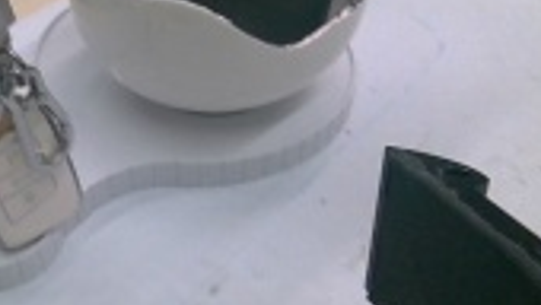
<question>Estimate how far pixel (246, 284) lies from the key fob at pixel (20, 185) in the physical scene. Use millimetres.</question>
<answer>100 millimetres</answer>
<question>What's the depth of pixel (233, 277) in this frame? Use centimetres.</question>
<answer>28.6 centimetres</answer>
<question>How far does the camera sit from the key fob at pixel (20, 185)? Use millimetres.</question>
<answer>253 millimetres</answer>
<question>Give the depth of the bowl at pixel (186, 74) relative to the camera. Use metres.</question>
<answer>0.290 metres</answer>
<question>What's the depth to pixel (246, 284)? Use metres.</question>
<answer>0.284 metres</answer>
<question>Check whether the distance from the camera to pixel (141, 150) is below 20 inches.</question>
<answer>Yes</answer>
